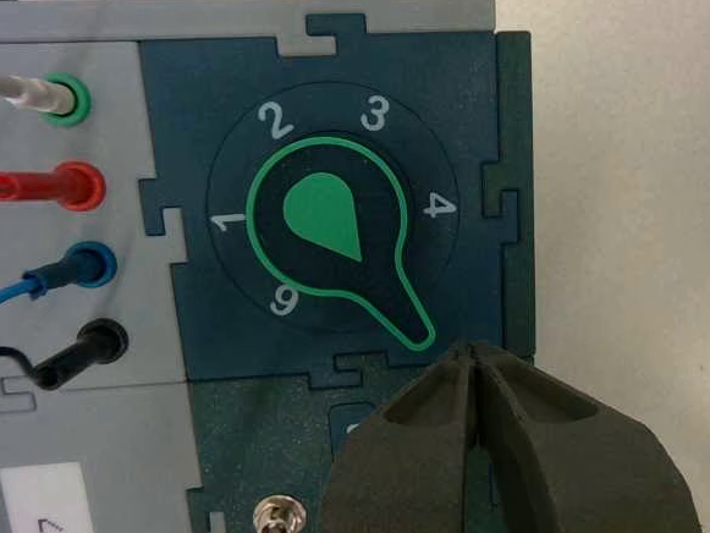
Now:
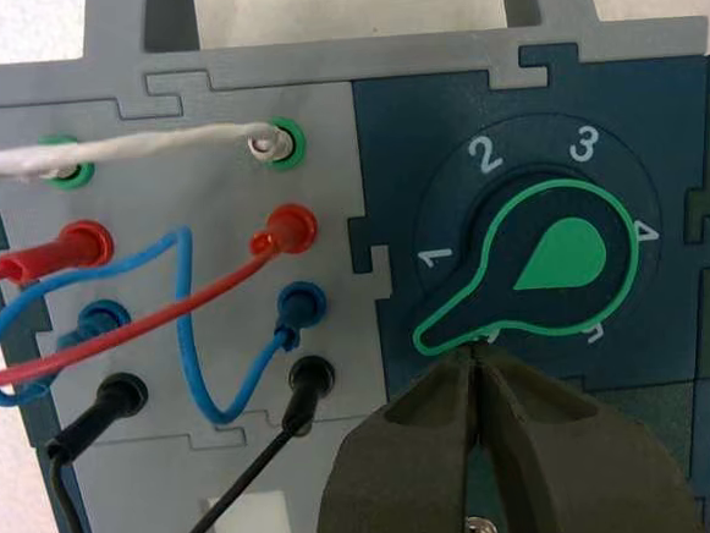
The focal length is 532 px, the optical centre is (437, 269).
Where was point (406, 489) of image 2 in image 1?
on the gripper
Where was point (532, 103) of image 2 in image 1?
[321, 71]
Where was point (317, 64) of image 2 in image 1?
[101, 22]
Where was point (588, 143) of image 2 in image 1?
[379, 113]
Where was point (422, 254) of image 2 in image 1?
[215, 219]
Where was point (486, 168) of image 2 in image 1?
[277, 133]
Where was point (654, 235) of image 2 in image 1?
[451, 208]
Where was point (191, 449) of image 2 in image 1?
out of view
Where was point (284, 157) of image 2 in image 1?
[64, 113]
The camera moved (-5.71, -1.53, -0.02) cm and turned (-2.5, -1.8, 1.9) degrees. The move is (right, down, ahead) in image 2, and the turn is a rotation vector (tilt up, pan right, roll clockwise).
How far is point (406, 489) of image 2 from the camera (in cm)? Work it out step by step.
Match in image 1: it moves with the camera, so can't triangulate
Depth ~ 7.2 cm
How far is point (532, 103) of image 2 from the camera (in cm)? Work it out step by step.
Match in image 1: (321, 71)
Lens distortion: small
Without the rotation = (321, 71) rotated by (2.5, 1.8, -1.9) degrees = (330, 49)
Disparity in x = 330 - 532 = -202 px
Pixels from centre = 330 - 437 = -107 px
Depth = (focal length * move right - pixels from centre * move ahead) / disparity = (532 * (-5.71) - (-107) * (-0.02)) / (-202) = (-3037.72 - 2.14) / (-202) = -3039.86 / (-202) = 15.0 cm
